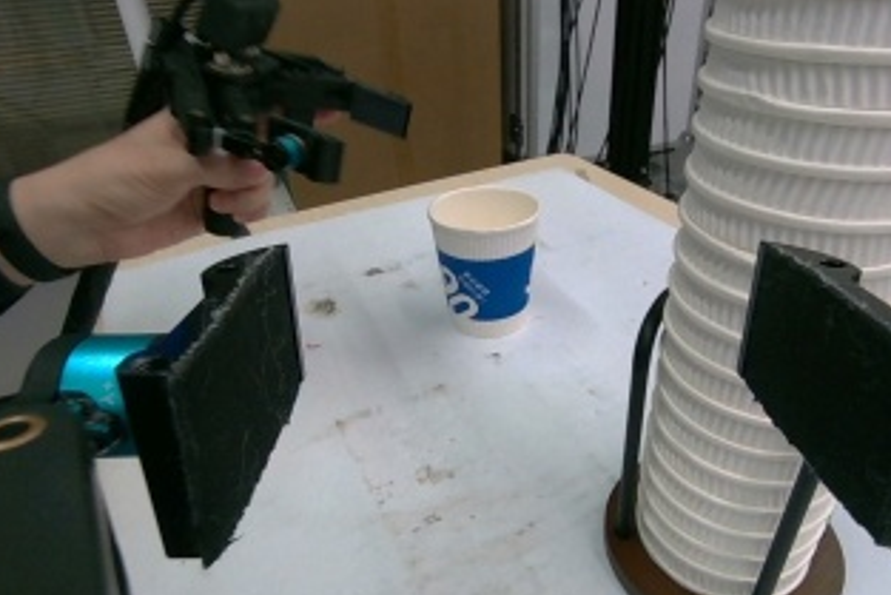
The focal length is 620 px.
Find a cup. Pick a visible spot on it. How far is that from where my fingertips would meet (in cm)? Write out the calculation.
Where the fingertips would meet: at (520, 362), depth ≈ 11.2 cm
Cup: at (482, 209), depth ≈ 45.8 cm
Forward = object depth - fingertip depth = 45.8 - 11.2 = 34.6 cm
Right of the fingertips ≈ 0.0 cm
Down from the fingertips ≈ -8.8 cm
Straight-line distance = sqrt(forward^2 + right^2 + down^2) = sqrt(34.6^2 + 0.0^2 + (-8.8)^2) = 35.7 cm
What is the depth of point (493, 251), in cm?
40.9
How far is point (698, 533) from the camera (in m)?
0.249
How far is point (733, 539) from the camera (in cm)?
23.9
